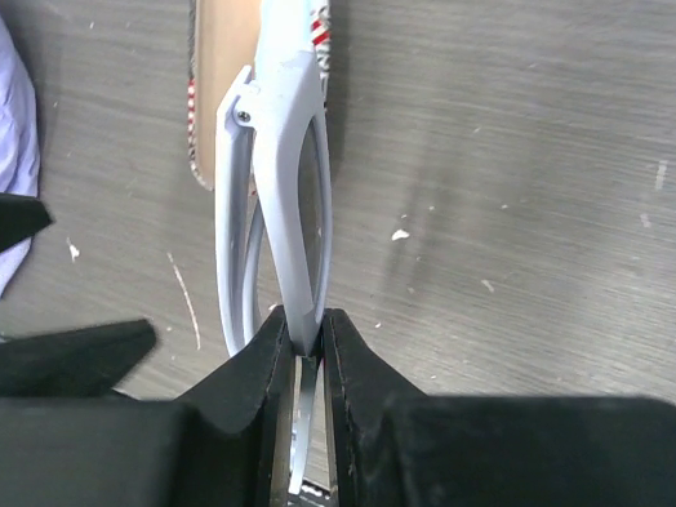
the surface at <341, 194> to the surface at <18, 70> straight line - 29 cm
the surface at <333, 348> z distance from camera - 11 cm
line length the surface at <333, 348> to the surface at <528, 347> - 24 cm
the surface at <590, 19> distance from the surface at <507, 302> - 17 cm
